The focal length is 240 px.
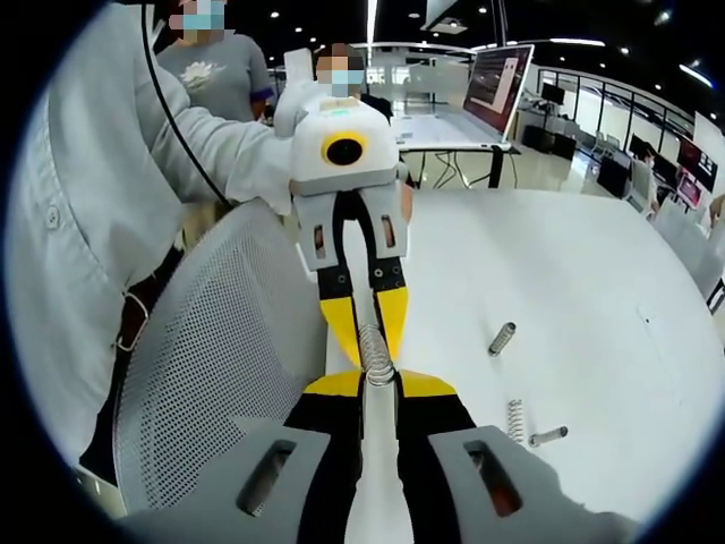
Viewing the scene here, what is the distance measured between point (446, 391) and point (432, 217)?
433 millimetres

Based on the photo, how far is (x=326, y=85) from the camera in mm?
127

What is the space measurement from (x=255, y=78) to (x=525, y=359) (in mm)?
1010

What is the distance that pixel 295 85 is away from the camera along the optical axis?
0.123 m

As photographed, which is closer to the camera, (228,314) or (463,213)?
(228,314)

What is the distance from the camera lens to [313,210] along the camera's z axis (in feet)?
0.553

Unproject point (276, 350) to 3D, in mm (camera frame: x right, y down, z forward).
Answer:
(-105, 91, 242)

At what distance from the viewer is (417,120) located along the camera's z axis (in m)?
0.583

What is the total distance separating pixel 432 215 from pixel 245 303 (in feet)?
1.275

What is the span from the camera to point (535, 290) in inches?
12.40

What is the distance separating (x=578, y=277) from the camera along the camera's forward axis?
1.056 ft

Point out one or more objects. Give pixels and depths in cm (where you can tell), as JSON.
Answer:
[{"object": "bare pin", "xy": [546, 435]}, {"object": "sprung pin", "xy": [501, 338], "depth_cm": 22.9}, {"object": "loose spring", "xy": [515, 421], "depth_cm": 18.7}]

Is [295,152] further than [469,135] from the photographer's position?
No

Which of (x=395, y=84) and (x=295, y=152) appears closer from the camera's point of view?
(x=295, y=152)

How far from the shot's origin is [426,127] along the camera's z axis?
51.8 centimetres

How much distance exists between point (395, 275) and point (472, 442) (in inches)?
4.66

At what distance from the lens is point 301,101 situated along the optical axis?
4.95 inches

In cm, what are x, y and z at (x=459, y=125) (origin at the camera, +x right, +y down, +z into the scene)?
(22.7, -37.2, 51.4)
